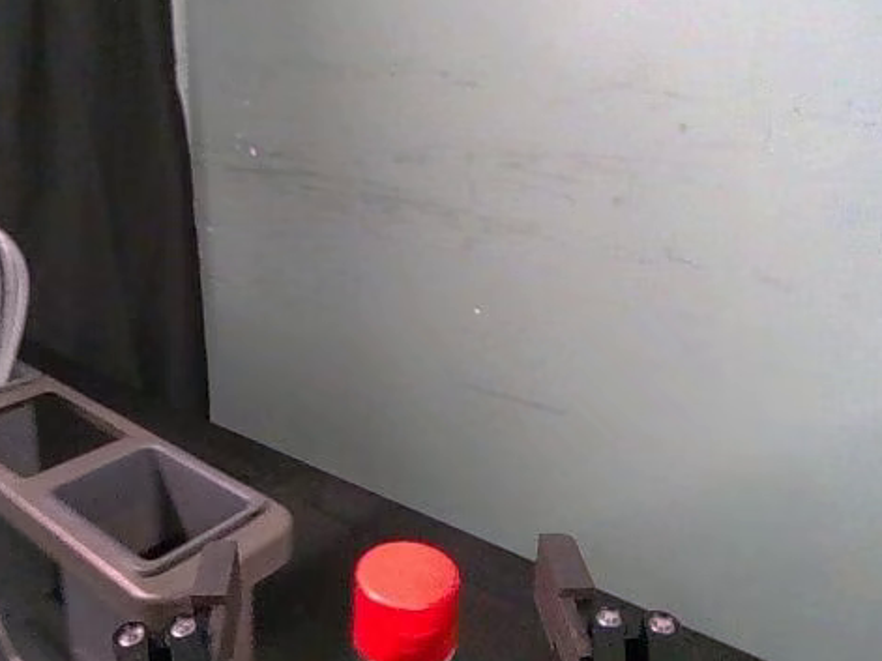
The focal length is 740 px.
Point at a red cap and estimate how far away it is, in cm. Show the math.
Position in the image: (407, 583)
Edges: (355, 604), (458, 608)
Size in the image = √((458 - 355)² + (608 - 604)²) = 103 px
Physical size ≈ 2.8 cm
Distance from the camera = focal length · physical size / size in the image = 740 · 2.8 / 103 = 20.1 cm
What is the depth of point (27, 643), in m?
0.377
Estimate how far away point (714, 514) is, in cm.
68.9
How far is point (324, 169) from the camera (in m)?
0.863
